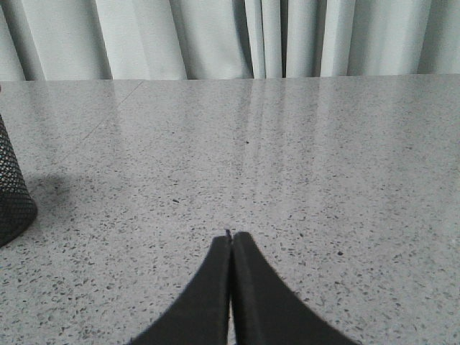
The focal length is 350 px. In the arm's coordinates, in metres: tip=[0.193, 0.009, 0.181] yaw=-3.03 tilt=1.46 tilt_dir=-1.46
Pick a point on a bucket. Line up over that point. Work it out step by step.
Bucket: pixel (11, 190)
Going straight down, the gripper lands: below the picture
Error right in the picture ≈ -0.151 m
Error up in the picture ≈ 0.120 m
Picture right, in the arm's axes = (cos(yaw), sin(yaw)) = (cos(-3.03), sin(-3.03)) = (-0.994, -0.111)
Picture up, in the arm's axes = (-sin(yaw), cos(yaw)) = (0.111, -0.994)
Move = error right × picture right + error up × picture up = -0.151 × (-0.994, -0.111) + 0.120 × (0.111, -0.994) = (0.163, -0.103) m
Goal = tip + move = (0.193, 0.009) + (0.163, -0.103) = (0.356, -0.094) m
Length of the move = √(0.163² + (-0.103)²) = 0.193 m
Already lined up (within 0.02 m)? 0.193 ≥ 0.02, so no
